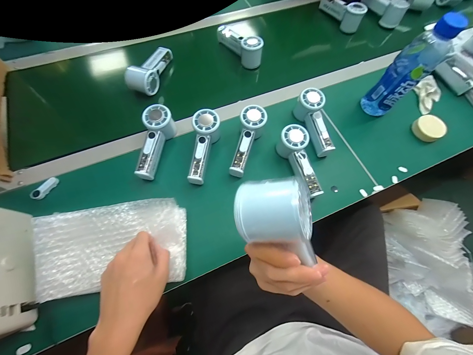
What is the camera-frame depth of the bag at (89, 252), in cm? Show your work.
Edges: (35, 259), (186, 236)
Actual span across the line of sight: about 25.1 cm
Span in pixels = sqrt((186 - 35)^2 + (259 - 236)^2) = 153 px
Focal length: about 200 px
Distance = focal length * actual span / span in pixels = 200 * 25.1 / 153 = 32.8 cm
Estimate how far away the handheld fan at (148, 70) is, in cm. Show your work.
Edges: (162, 47), (141, 92)
Actual span across the line of sight: about 12.6 cm
Span in pixels = sqrt((162 - 141)^2 + (92 - 47)^2) = 50 px
Distance = focal length * actual span / span in pixels = 200 * 12.6 / 50 = 50.4 cm
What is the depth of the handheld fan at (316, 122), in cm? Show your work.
Edges: (306, 88), (319, 157)
Actual span across the line of sight: about 16.2 cm
Span in pixels = sqrt((319 - 306)^2 + (157 - 88)^2) = 70 px
Distance = focal length * actual span / span in pixels = 200 * 16.2 / 70 = 46.3 cm
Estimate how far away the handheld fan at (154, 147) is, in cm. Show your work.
Edges: (161, 104), (151, 180)
Actual span across the line of sight: about 16.5 cm
Span in pixels = sqrt((161 - 151)^2 + (180 - 104)^2) = 77 px
Distance = focal length * actual span / span in pixels = 200 * 16.5 / 77 = 42.9 cm
